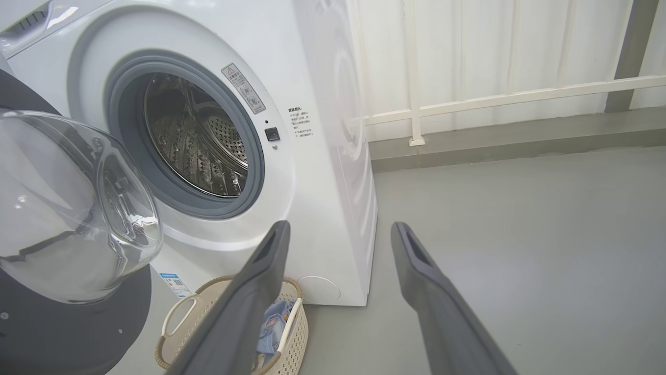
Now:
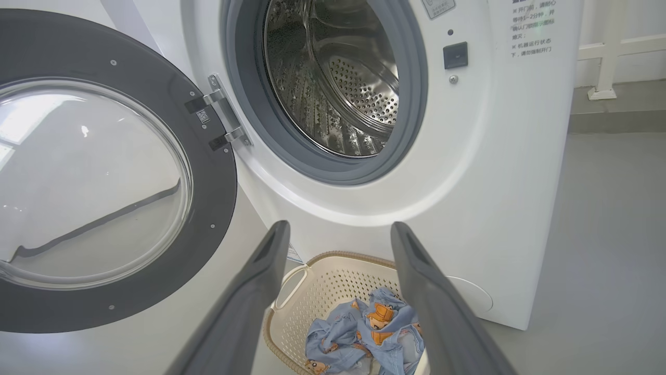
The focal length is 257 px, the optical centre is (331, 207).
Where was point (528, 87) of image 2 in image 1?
[309, 153]
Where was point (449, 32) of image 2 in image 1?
[266, 121]
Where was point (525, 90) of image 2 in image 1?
[308, 154]
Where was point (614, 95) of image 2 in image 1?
[423, 142]
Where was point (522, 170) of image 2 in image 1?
[321, 197]
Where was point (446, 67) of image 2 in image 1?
[269, 140]
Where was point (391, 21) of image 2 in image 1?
[232, 113]
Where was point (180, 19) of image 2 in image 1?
[65, 93]
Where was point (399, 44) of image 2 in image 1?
[239, 126]
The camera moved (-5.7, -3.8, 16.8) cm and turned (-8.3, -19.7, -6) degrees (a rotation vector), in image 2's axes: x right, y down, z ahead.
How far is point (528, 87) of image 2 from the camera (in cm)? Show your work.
Match in image 1: (309, 153)
Lens distortion: small
With the camera's turn undone = (309, 153) rotated by (8.3, 19.7, 6) degrees = (408, 112)
Shift in x = 408 - 528 = -120 px
Pixels from centre = 408 - 331 = 77 px
Depth = (focal length × move right - pixels from centre × move ahead) / shift = (257 × (-5.7) - 77 × 16.8) / (-120) = (-1464.9 - 1293.6) / (-120) = -2758.5 / (-120) = 23.0 cm
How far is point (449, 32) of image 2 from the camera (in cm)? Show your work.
Match in image 1: (266, 121)
Lens distortion: small
With the camera's turn undone = (266, 121) rotated by (8.3, 19.7, 6) degrees = (366, 77)
Shift in x = 366 - 449 = -83 px
Pixels from centre = 366 - 331 = 35 px
Depth = (focal length × move right - pixels from centre × move ahead) / shift = (257 × (-5.7) - 35 × 16.8) / (-83) = (-1464.9 - 588) / (-83) = -2052.9 / (-83) = 24.7 cm
